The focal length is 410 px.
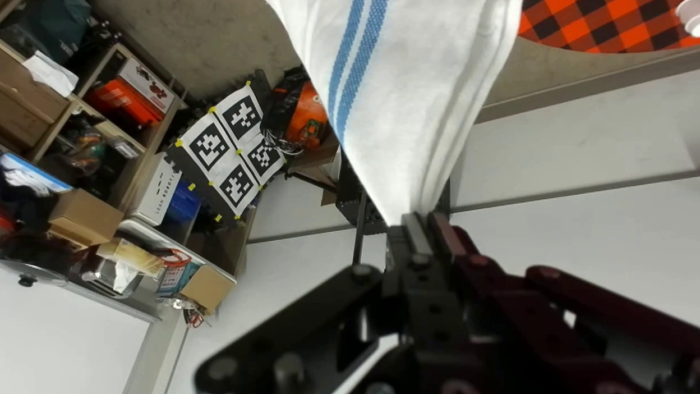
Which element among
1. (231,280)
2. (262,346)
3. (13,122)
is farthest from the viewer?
(231,280)

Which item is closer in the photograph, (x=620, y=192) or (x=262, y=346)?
(x=262, y=346)

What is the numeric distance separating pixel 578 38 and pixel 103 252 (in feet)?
5.041

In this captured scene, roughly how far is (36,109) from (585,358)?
1651mm

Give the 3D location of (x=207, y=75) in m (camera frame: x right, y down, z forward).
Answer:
(-0.692, -0.591, 1.993)

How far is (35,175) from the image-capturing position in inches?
50.46

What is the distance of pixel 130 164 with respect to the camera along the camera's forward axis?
61.81 inches

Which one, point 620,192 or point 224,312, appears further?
point 224,312

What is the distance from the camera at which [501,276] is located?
122 millimetres

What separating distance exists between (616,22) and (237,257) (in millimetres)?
1689

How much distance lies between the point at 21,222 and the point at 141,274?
1.420 ft

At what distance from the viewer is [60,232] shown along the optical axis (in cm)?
135.2

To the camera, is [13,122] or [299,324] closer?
[299,324]

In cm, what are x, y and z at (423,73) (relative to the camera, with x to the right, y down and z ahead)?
(3.3, -5.5, 18.5)

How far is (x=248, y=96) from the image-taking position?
5.530ft

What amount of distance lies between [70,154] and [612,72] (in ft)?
6.798

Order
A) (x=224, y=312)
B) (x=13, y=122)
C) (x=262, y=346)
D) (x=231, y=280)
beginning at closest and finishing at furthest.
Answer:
(x=262, y=346), (x=13, y=122), (x=231, y=280), (x=224, y=312)

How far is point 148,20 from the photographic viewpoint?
1788mm

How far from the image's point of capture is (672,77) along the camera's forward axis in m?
1.520

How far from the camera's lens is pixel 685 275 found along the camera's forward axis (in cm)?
120.4

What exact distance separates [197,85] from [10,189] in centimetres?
96.9

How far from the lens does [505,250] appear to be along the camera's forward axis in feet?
5.033

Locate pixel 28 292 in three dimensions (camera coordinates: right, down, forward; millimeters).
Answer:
(-1193, 356, 1521)
